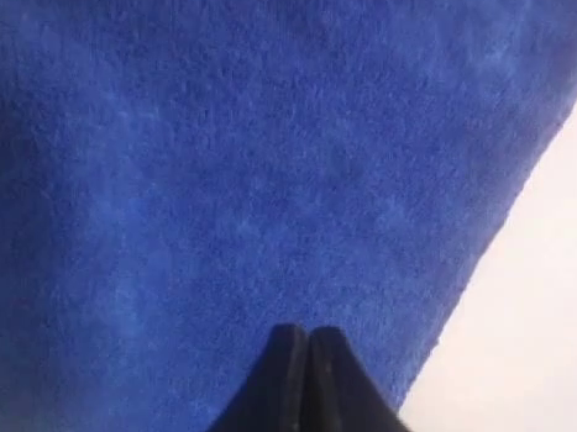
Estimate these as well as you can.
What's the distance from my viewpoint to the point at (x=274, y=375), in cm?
9.4 centimetres

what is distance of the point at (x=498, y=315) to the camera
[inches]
8.1 inches

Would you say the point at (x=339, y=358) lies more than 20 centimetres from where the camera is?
no

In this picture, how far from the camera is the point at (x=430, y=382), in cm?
20.7 centimetres

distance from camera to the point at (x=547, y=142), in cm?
18.5 centimetres

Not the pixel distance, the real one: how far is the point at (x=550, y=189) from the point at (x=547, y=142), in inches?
0.6 inches

